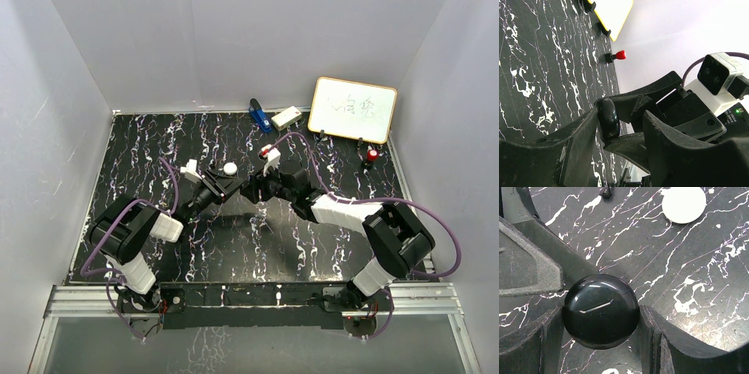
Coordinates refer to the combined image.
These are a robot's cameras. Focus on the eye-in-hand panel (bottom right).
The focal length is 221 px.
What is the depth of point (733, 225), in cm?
24.7
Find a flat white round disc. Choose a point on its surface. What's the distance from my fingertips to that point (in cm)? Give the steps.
Where the fingertips would meet: pixel (602, 309), depth ≈ 14.9 cm
Flat white round disc: pixel (683, 203), depth ≈ 25.7 cm
Ahead = object depth - fingertip depth = 25.7 - 14.9 = 10.8 cm
Right of the fingertips ≈ 8.9 cm
Down from the fingertips ≈ -11.1 cm
Straight-line distance = √(ahead² + right² + down²) = √(10.8² + 8.9² + (-11.1)²) = 17.9 cm
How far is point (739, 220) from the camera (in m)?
0.246
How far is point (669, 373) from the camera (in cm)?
8.1
